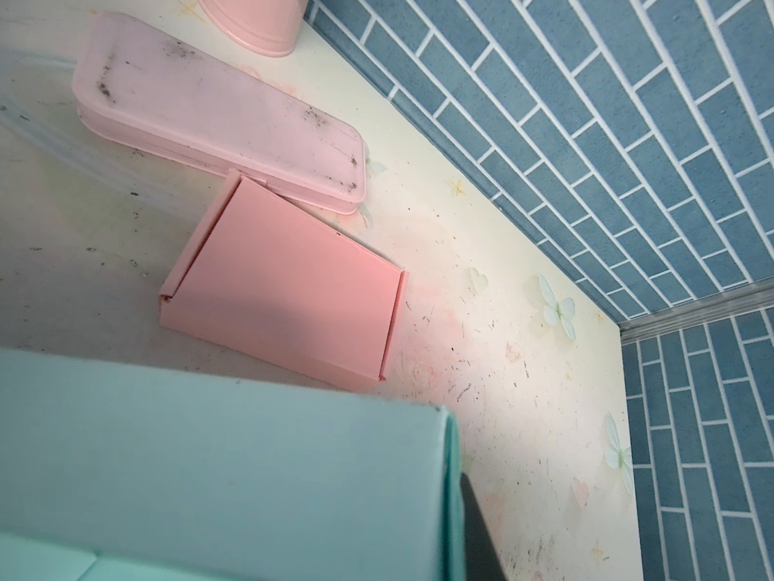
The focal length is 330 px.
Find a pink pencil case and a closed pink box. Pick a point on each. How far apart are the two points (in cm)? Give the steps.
Pink pencil case: pixel (214, 115), depth ≈ 25.4 cm
Closed pink box: pixel (285, 302), depth ≈ 23.1 cm
Difference across the image ≈ 15.1 cm
Depth difference = 25.4 − 23.1 = 2.3 cm
Straight-line distance = √(difference across the image² + depth difference²) = √(15.1² + 2.3²) = 15.3 cm
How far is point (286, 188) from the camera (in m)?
0.291
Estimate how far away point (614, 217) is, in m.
0.543
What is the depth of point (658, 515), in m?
0.544
